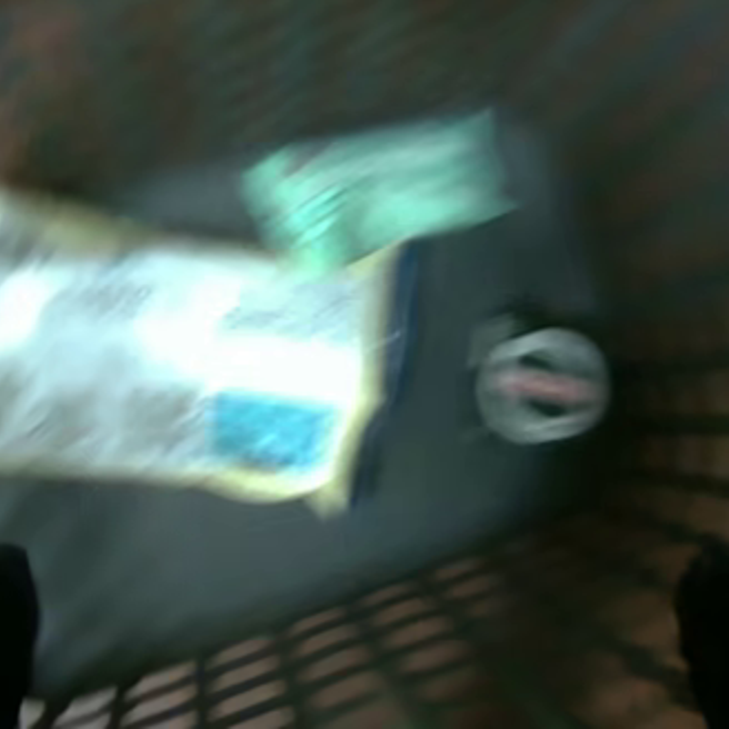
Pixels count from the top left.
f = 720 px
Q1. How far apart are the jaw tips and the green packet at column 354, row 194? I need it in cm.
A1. 32.0 cm.

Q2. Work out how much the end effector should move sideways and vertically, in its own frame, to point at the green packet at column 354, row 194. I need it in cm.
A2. Right 0.2 cm, down 3.5 cm.

